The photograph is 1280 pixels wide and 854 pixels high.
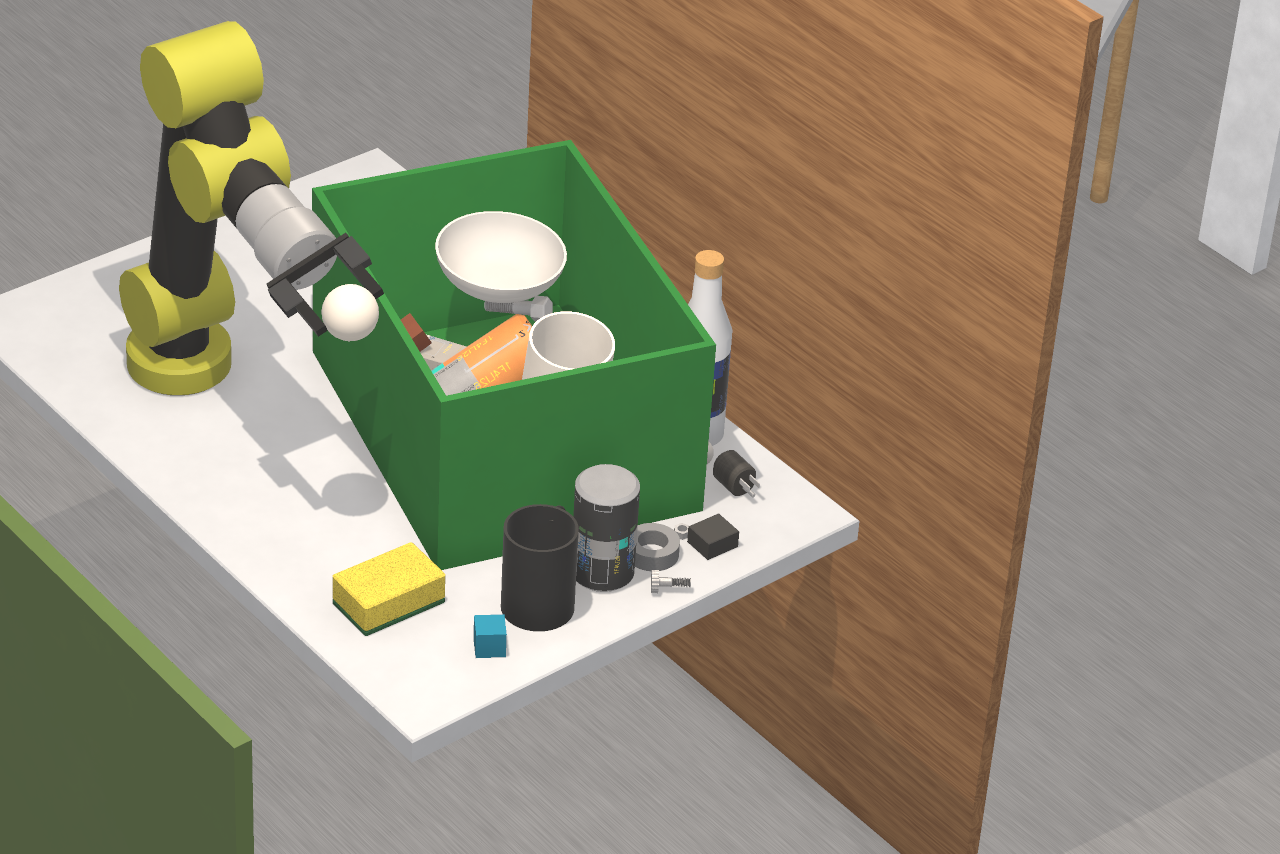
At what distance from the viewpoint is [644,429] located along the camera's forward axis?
376.4 cm

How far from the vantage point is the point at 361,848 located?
4.444 meters

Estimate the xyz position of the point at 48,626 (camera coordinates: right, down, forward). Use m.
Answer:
(-0.587, 0.198, 3.619)

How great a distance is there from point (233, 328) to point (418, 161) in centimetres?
158.7

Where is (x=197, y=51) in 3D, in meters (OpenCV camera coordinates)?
(-0.447, -0.379, 3.684)

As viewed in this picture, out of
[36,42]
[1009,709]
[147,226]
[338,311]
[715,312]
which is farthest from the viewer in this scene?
[36,42]

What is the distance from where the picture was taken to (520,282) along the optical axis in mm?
3943

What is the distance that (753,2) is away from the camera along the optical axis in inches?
161.06

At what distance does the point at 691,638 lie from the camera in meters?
4.690

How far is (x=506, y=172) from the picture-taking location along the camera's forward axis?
157.48 inches

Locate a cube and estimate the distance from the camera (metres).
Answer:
(489,636), 3.648 metres

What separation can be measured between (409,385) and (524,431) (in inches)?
5.10

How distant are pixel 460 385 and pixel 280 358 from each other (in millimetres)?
262

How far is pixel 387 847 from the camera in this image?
444.8 cm

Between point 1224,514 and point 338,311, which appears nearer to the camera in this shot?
point 338,311

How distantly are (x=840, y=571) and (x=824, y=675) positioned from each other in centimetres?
17.2

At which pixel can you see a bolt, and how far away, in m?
(666, 581), 3.750 m

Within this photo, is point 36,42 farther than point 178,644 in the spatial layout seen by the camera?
Yes

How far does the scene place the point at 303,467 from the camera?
3.891 meters
